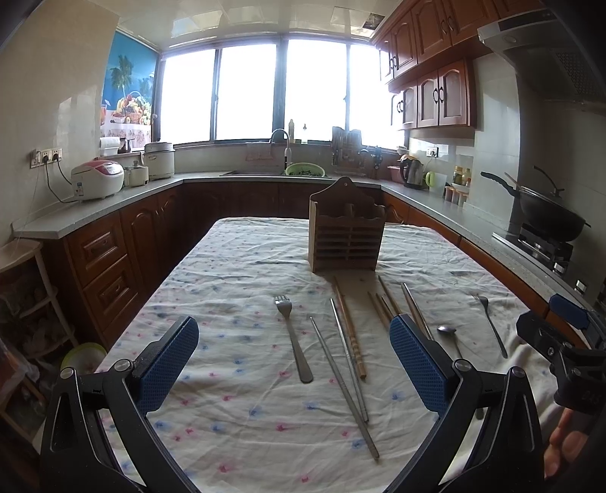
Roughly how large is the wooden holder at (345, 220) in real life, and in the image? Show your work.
True size ≈ 19.2 cm
Edge pixels: (346, 268), (347, 177)
Size in the image = √((347 - 346)² + (268 - 177)²) = 91 px
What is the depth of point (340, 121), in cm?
202.7
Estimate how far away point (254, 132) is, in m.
2.103
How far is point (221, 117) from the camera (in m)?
2.037
